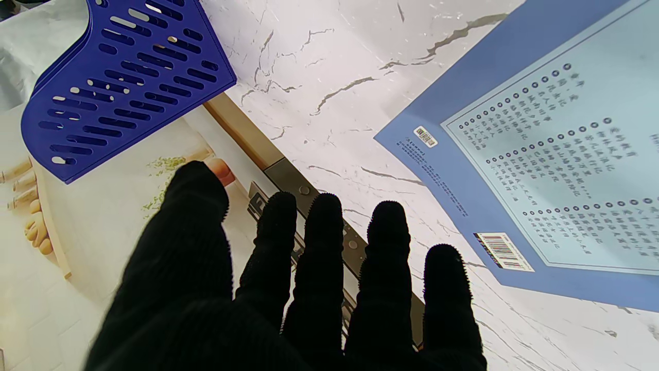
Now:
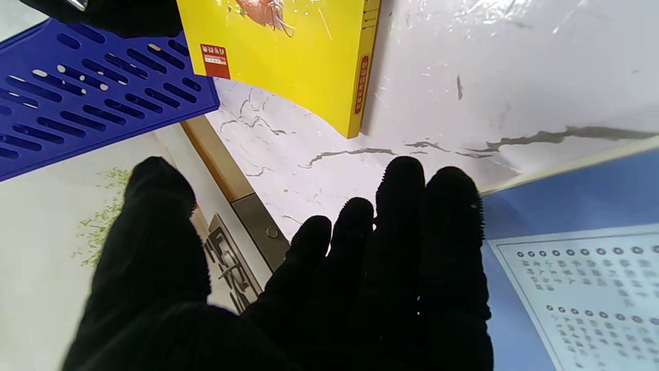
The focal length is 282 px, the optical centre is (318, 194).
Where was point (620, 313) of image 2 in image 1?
[523, 146]
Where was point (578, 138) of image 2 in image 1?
[476, 29]
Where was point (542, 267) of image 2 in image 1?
[475, 131]
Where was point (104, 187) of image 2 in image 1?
[155, 175]
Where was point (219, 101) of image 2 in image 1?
[235, 76]
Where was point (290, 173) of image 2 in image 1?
[305, 124]
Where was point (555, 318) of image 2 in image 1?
[493, 168]
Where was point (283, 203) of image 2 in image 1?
[306, 155]
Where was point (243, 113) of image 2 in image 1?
[257, 81]
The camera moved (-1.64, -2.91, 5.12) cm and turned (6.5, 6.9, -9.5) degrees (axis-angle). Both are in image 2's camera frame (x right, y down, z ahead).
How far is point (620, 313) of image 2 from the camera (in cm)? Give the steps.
Same point in image 1: (523, 146)
Lens distortion: too large to triangulate
Depth ≈ 8.5 cm
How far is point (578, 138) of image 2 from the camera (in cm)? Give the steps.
Same point in image 1: (476, 29)
Lens distortion: small
Without the rotation = (476, 29) rotated by (-6.5, -6.9, 9.5) degrees = (447, 100)
Disparity in x = 447 - 578 = -131 px
Pixels from centre = 447 - 318 = 129 px
Depth = (focal length * move right - pixels from centre * move ahead) / disparity = (282 * (-1.64) - 129 * 5.12) / (-131) = (-462.48 - 660.48) / (-131) = -1122.96 / (-131) = 8.6 cm
